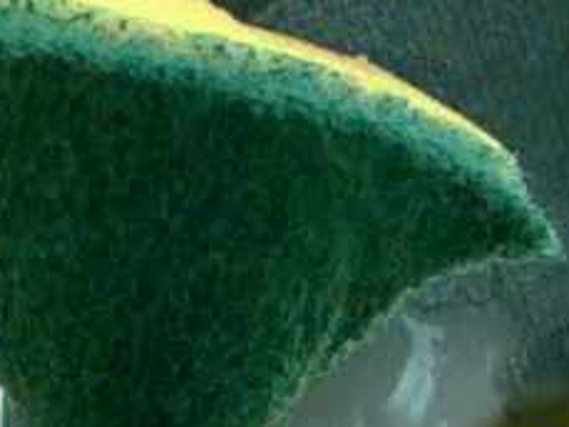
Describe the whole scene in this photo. A dark green, rough, fibrous pad fills much of the view, tapering to a point on the right, with a bright yellow edge along its top. Behind it is a dark grey, speckled surface. Near the bottom there is a blurry grey area with a pale, shiny streak.
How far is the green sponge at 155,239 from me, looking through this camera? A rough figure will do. 6 cm
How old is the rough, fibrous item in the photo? Its age can't be told from the photo.
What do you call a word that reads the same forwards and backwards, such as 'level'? It is called a palindrome.
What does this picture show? It shows a close-up of what looks like a green and yellow scouring sponge in front of a dark grey, speckled background.
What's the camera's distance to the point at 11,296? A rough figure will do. 6 cm
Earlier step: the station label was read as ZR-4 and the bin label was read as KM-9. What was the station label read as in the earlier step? ZR-4
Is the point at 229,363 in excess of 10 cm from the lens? No
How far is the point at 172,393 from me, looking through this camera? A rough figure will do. 7 cm
